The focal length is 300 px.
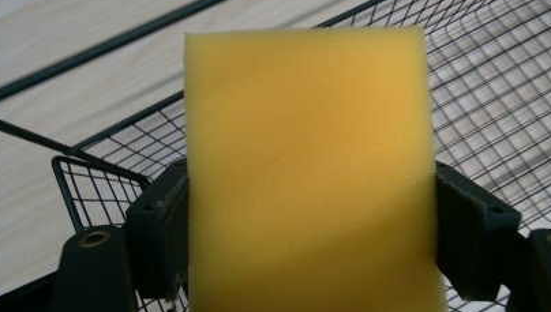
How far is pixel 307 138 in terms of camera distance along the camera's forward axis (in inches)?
2.82

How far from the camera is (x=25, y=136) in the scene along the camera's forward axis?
0.359ft

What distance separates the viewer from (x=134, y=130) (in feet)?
0.69

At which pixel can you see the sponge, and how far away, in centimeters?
(307, 175), 7.1 centimeters

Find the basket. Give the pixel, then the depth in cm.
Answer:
(494, 106), 19.9 cm

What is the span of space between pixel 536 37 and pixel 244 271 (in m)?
0.26

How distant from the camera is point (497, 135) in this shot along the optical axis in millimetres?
194

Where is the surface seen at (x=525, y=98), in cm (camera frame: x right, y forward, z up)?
(17.2, 19.9, 3.9)

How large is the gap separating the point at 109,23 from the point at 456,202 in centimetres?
26.3

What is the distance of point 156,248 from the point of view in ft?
0.21

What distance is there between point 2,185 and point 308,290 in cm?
24.4

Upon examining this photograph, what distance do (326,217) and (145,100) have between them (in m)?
0.19

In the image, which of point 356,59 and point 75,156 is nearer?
point 356,59

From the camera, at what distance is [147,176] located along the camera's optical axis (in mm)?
198

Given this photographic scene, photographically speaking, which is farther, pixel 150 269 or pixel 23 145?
pixel 23 145

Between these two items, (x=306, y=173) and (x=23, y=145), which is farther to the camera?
(x=23, y=145)

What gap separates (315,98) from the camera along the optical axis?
7.2 cm

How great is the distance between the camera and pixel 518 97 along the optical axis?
7.85 inches

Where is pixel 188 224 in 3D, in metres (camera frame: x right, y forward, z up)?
(-0.021, 0.074, -0.017)
